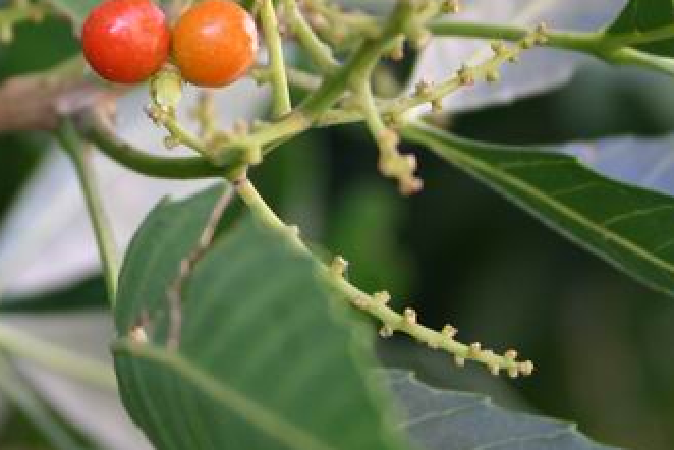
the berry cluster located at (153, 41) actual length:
16mm
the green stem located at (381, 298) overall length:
31mm
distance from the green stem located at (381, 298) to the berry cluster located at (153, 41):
32mm
